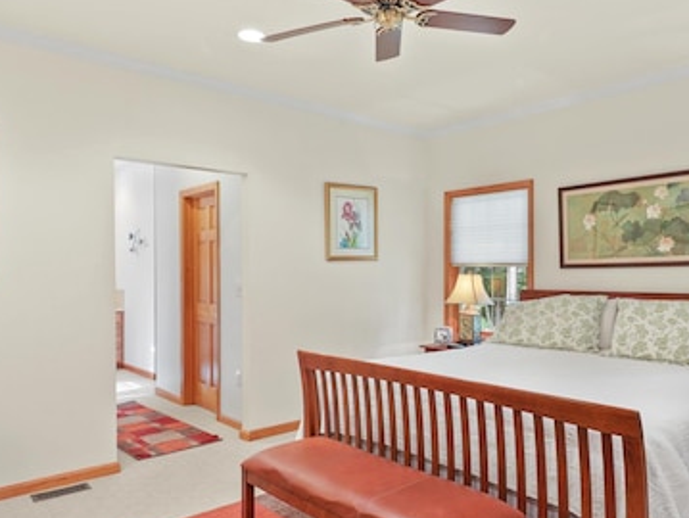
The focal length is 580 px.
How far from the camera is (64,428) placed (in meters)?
3.77

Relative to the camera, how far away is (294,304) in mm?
4795

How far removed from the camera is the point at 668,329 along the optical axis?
3253 mm

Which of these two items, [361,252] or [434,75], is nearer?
[434,75]

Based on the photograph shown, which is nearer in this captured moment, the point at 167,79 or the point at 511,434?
the point at 511,434

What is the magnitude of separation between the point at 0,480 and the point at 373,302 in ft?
9.60

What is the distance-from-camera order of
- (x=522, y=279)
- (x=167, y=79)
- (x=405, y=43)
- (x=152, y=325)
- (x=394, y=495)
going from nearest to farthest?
(x=394, y=495), (x=405, y=43), (x=167, y=79), (x=522, y=279), (x=152, y=325)

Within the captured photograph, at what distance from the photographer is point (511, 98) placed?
4575 millimetres

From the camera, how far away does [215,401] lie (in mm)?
5371

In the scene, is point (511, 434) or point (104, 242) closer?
point (511, 434)

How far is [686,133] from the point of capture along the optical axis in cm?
369

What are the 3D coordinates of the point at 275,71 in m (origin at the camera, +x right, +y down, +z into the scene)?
(-0.46, -1.30, 4.15)

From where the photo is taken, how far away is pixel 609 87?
4.11 m

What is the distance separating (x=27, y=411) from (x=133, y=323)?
387 cm

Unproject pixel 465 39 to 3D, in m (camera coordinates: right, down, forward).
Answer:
(0.74, -1.32, 3.42)

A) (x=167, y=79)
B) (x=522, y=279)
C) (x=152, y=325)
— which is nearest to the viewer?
(x=167, y=79)

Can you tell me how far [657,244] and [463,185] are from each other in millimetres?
1951

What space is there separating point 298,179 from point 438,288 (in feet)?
5.84

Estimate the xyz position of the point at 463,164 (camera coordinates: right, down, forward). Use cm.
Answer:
(114, -89, 535)

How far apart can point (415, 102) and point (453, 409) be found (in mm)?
2968

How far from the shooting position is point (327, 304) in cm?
499

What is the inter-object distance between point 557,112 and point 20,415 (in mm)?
4260

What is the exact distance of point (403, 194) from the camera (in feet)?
18.2
